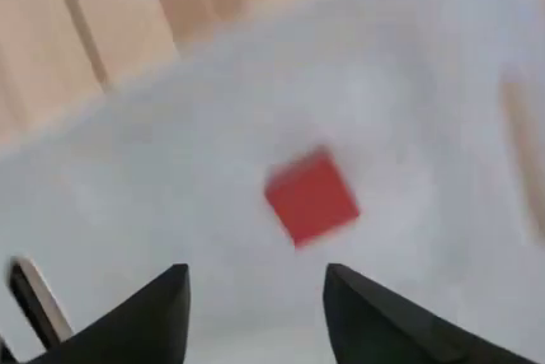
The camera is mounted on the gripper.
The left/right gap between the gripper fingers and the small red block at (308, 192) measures 31 mm right.
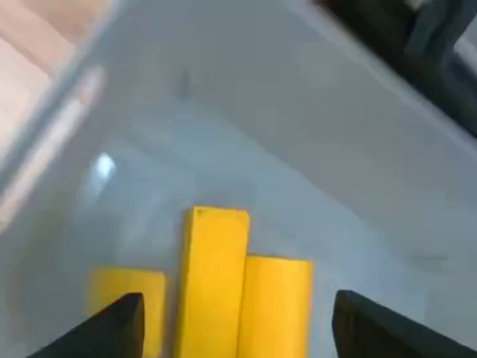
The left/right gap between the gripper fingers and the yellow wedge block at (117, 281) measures 42 mm left.
